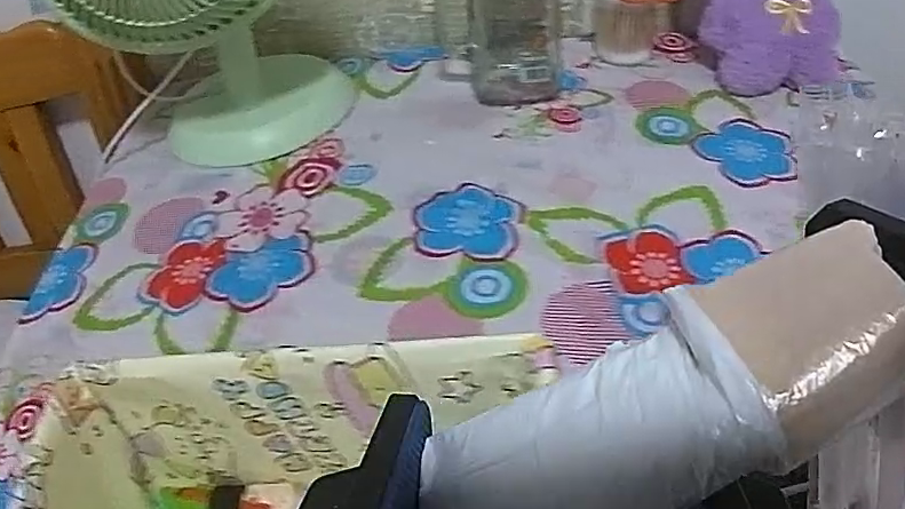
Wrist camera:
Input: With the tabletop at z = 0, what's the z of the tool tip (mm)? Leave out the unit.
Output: 173
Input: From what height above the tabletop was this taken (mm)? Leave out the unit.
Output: 282
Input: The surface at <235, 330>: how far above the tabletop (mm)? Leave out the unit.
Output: 0
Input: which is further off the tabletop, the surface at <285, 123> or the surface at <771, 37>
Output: surface at <771, 37>
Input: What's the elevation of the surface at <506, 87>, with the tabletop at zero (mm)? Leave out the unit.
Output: 18
